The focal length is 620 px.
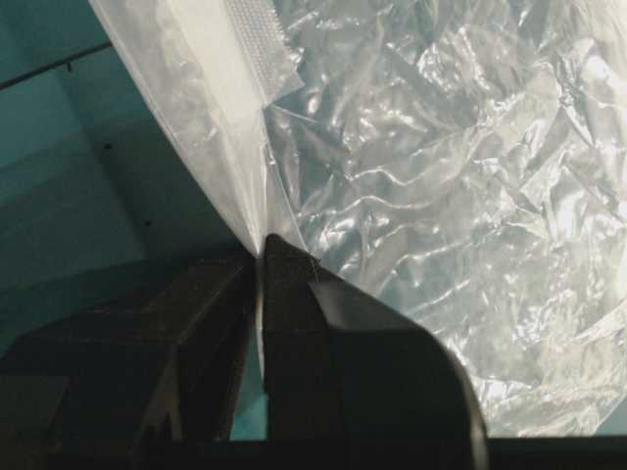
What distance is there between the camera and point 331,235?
6.60 inches

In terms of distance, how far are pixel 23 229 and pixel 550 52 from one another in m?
0.157

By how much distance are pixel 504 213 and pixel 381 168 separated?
4.3 centimetres

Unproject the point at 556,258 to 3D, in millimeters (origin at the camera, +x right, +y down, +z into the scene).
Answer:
(80, 8, 194)

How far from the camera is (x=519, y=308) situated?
19.1 centimetres

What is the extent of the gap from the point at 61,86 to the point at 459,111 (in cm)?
10.8

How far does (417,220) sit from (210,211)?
0.061 m

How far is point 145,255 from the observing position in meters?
0.135

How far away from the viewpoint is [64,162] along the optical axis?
12.5 centimetres

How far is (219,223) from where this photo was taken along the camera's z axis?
160 mm

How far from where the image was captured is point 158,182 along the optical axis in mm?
135

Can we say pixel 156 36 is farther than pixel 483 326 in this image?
No

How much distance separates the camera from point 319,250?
0.167 metres

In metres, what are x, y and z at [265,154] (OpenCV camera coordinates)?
(-0.009, -0.020, 0.159)

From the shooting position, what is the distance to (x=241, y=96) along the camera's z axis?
153mm

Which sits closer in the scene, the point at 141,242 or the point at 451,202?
the point at 141,242

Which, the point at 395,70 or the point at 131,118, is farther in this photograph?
the point at 395,70

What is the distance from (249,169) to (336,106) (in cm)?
3.1

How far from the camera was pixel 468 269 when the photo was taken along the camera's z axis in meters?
0.184

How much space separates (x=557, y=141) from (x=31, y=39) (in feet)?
0.494

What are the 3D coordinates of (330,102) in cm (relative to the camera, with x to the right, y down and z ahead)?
(0.8, -3.4, 16.5)
